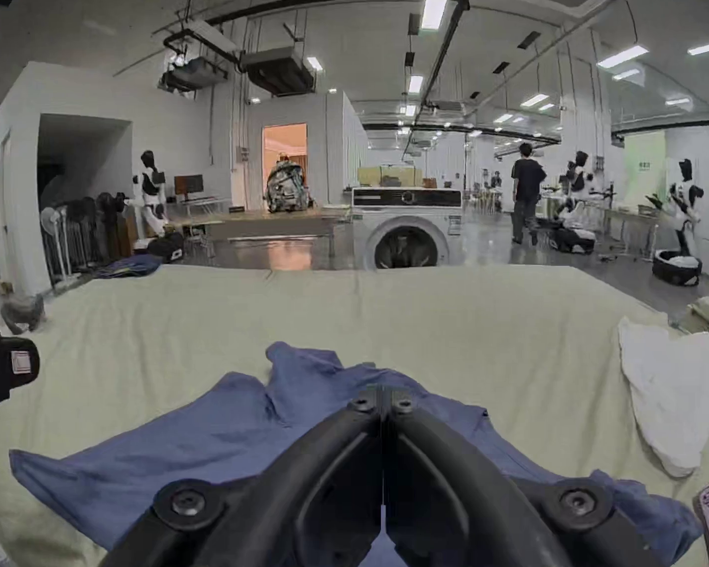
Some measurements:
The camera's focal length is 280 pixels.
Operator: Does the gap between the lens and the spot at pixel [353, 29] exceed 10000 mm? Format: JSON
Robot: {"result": false}
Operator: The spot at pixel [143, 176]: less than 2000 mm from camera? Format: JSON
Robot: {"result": false}
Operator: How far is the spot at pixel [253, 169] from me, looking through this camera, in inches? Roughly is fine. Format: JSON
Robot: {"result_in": 238}
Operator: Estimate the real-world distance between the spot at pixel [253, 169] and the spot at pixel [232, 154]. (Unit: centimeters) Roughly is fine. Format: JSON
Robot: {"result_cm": 74}
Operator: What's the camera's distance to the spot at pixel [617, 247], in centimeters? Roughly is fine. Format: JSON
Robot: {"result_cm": 340}
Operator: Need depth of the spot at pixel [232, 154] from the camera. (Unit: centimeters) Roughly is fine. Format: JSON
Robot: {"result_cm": 537}
